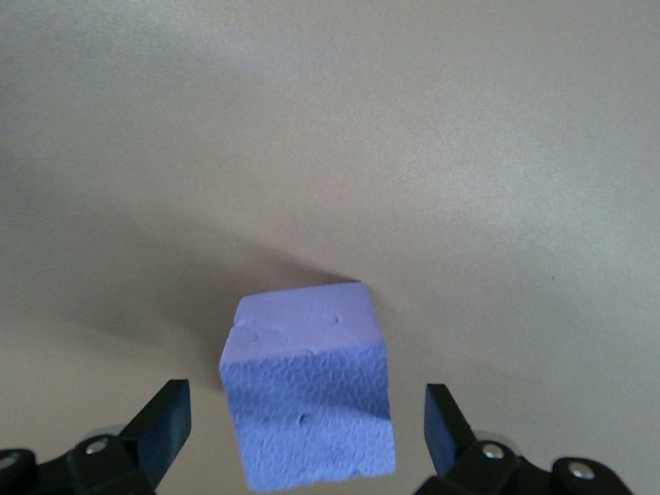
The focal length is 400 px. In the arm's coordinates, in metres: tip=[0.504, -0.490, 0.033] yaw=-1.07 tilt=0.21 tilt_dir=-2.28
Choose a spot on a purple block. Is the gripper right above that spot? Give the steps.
Purple block: pixel (303, 365)
Where the gripper would land: (308, 403)
Error right in the image ≈ 0.000 m
Error up in the image ≈ 0.031 m
Image right, in the arm's axes = (cos(yaw), sin(yaw)) = (cos(-1.07), sin(-1.07)) = (0.480, -0.877)
Image up, in the arm's axes = (-sin(yaw), cos(yaw)) = (0.877, 0.480)
Move = error right × image right + error up × image up = 0.000 × (0.480, -0.877) + 0.031 × (0.877, 0.480) = (0.027, 0.015) m
New position = tip + move = (0.504, -0.490) + (0.027, 0.015) = (0.531, -0.475) m
Length of the move = √(0.027² + 0.015²) = 0.031 m
Lined up (within 0.02 m)? 0.031 ≥ 0.02, so no
